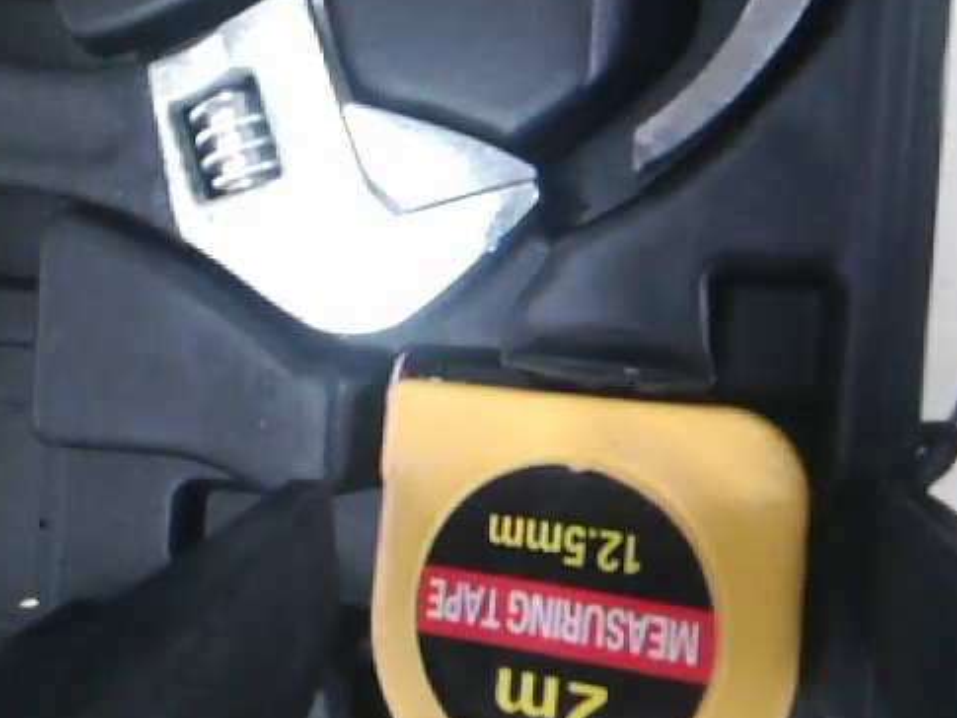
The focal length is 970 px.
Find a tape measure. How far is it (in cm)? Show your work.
Pixel: (590, 574)
Opposite edges: (373, 596), (799, 624)
Size in pixels = √((799 - 373)² + (624 - 596)²) = 427 px
Real size ≈ 5.7 cm
Distance = focal length · real size / size in pixels = 970 · 5.7 / 427 = 12.9 cm
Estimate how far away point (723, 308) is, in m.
0.132
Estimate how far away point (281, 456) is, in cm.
13.7
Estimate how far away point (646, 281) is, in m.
0.131
